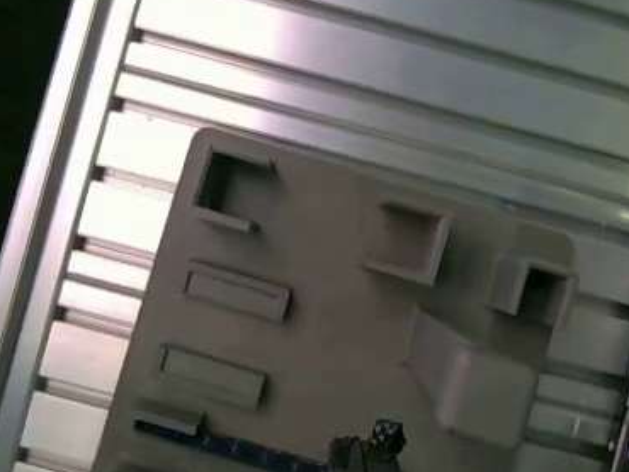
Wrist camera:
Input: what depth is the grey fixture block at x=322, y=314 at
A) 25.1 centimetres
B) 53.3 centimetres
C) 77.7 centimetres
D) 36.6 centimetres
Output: D
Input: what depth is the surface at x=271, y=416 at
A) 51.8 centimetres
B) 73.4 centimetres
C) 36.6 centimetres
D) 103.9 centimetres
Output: C
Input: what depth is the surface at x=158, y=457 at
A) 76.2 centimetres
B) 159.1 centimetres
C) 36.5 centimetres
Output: C
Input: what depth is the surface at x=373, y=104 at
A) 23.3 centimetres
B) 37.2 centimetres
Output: B
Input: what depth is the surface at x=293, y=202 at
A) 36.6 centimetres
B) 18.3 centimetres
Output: A
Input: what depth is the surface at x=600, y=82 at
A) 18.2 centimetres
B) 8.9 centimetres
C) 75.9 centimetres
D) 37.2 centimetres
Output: D
